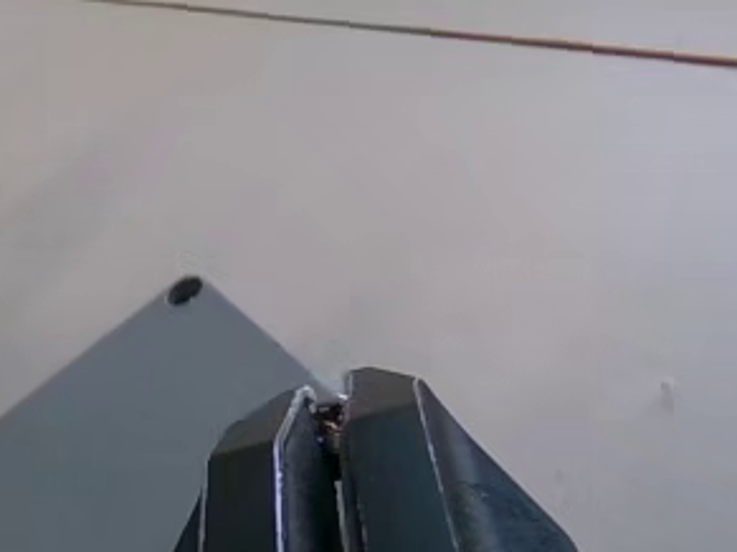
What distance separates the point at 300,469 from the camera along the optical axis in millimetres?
81

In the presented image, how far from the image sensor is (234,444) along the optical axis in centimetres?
8.9

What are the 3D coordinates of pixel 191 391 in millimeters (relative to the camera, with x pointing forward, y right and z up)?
(147, -27, -17)

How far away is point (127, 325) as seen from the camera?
162mm

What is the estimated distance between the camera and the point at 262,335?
0.155 m

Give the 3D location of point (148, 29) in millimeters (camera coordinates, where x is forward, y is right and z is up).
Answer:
(381, -84, 94)

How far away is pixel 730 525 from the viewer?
160mm

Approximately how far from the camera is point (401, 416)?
8.1cm

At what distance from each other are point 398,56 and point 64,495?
0.203m

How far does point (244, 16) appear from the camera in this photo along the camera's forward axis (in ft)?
1.189

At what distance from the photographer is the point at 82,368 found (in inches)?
6.20

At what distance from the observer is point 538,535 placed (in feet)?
0.234

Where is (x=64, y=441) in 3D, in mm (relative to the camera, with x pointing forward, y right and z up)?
(145, -46, -25)
